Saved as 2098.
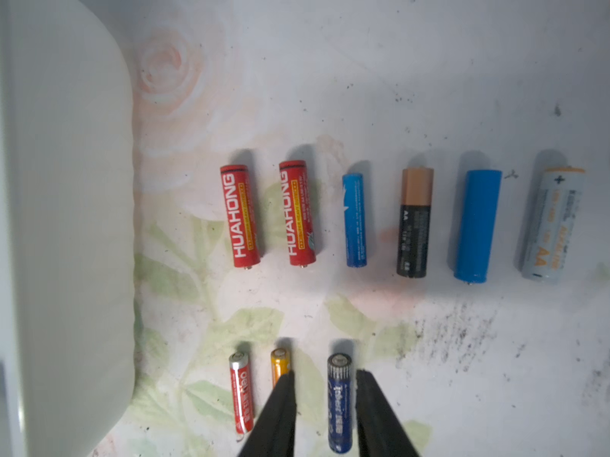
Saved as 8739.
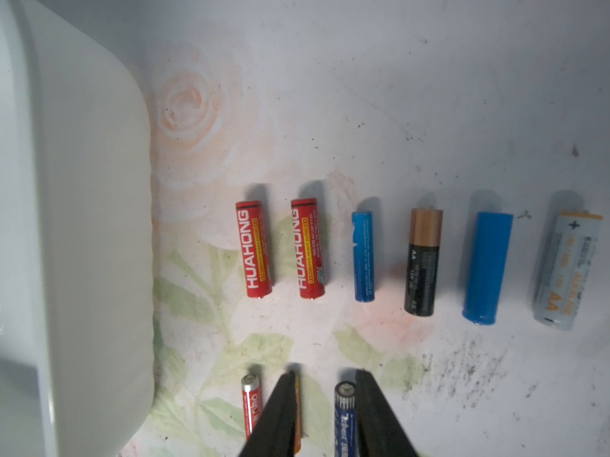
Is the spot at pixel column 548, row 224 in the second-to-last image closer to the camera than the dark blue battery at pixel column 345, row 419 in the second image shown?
Yes.
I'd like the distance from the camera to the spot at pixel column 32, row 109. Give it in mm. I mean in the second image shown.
90
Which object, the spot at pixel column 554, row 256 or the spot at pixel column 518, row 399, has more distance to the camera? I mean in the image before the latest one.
spot at pixel column 518, row 399
